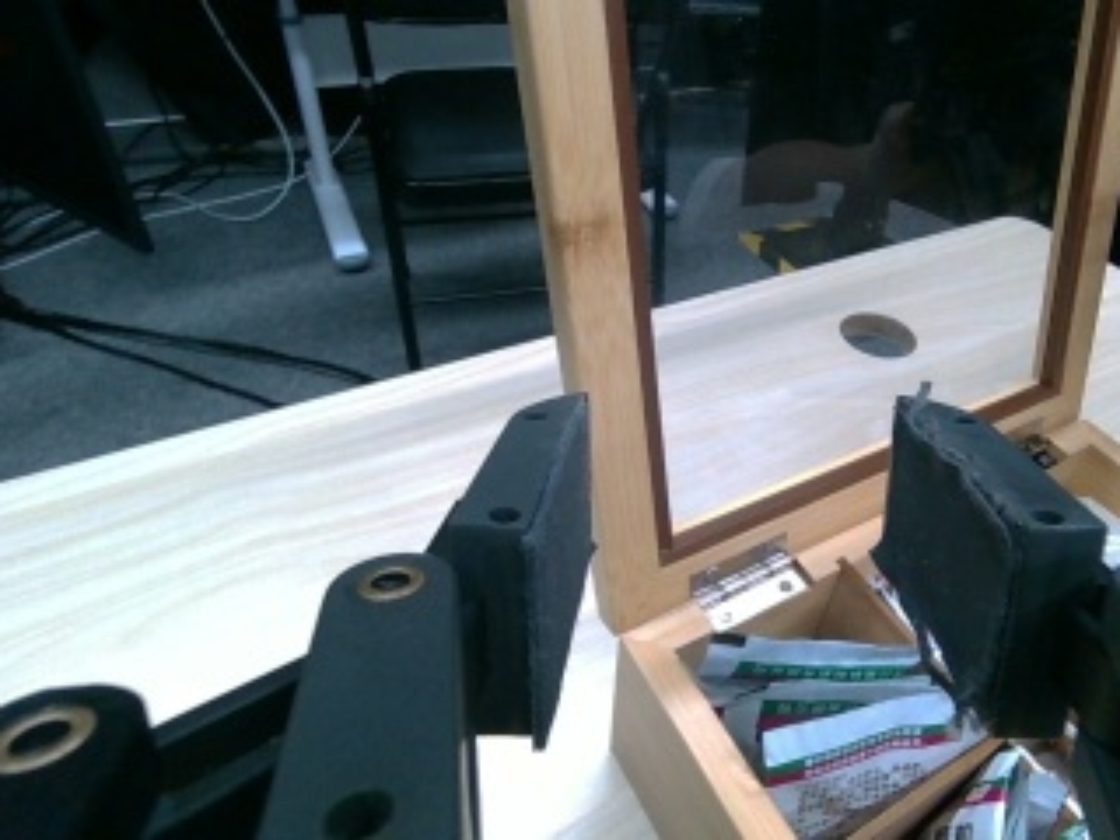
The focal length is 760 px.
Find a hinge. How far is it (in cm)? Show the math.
Location: (754, 582)
Endpoints: (736, 558), (762, 612)
Apparent span = sqrt((762 - 736)^2 + (612 - 558)^2) = 60 px
True span ≈ 1.9 cm
Distance from the camera = focal length * true span / apparent span = 760 * 1.9 / 60 = 24.1 cm
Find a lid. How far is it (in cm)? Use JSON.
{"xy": [883, 155], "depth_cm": 23.1}
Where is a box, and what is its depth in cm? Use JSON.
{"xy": [687, 523], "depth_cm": 23.9}
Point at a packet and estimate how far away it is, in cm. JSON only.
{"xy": [841, 761], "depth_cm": 20.4}
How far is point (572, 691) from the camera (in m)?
0.292
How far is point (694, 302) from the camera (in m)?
0.213
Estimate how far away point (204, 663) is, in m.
0.285
